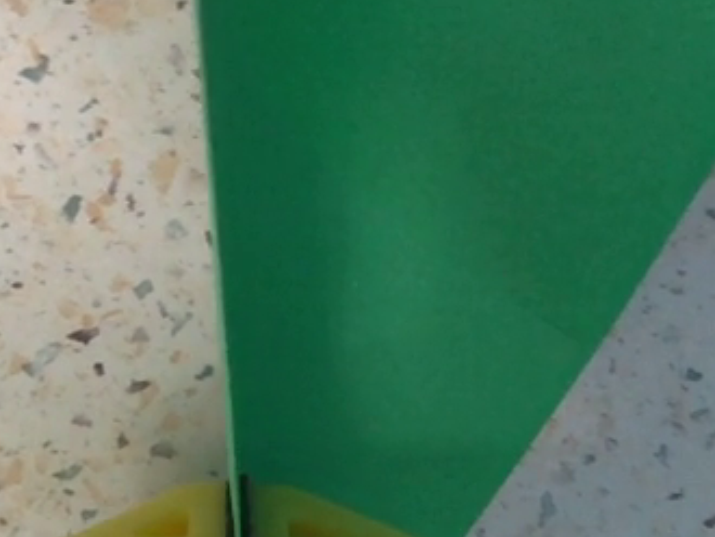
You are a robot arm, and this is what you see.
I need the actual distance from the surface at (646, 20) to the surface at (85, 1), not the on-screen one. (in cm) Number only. 7.4
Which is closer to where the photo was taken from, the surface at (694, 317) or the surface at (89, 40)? surface at (89, 40)
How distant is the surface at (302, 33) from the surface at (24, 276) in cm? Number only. 4.5
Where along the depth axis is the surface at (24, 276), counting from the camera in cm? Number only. 9.7
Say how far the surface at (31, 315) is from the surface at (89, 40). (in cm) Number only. 3.4
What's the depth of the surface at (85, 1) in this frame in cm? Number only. 9.8
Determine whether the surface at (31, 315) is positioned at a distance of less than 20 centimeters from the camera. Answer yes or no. yes
